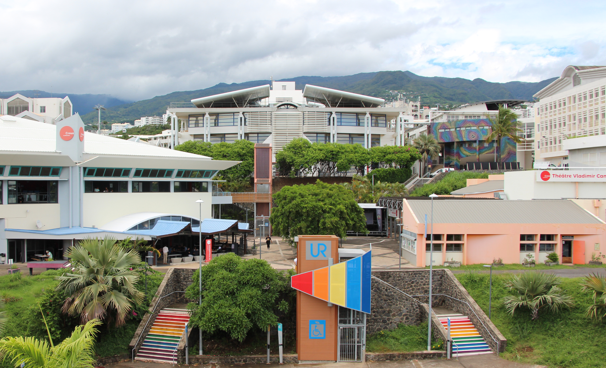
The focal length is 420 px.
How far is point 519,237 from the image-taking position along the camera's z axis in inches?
1210

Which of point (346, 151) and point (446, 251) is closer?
point (446, 251)

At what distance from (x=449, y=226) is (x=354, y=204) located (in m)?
8.77

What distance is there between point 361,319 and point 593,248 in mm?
19834

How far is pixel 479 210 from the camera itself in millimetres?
33094

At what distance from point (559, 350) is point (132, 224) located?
30.2 m

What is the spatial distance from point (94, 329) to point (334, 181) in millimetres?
56783

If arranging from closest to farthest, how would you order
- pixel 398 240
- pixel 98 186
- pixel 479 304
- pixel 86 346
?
pixel 86 346, pixel 479 304, pixel 98 186, pixel 398 240

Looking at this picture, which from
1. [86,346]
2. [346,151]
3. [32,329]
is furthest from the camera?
[346,151]

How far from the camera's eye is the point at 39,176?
33.9 m

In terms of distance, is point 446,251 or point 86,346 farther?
point 446,251

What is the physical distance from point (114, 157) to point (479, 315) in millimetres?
30080

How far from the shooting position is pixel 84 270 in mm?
20156

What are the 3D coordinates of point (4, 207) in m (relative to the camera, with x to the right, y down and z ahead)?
(-22.91, 1.77, 32.34)

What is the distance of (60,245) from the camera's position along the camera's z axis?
3441 centimetres

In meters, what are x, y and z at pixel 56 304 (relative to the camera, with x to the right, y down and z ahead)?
(-12.18, 5.95, 20.84)

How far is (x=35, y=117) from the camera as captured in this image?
69750 mm

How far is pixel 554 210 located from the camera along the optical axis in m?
32.9

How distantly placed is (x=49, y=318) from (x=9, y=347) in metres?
10.5

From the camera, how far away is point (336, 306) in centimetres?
2281

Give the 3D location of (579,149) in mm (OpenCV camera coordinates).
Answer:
(32671, -4065, 49844)

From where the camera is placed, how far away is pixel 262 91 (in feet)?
257
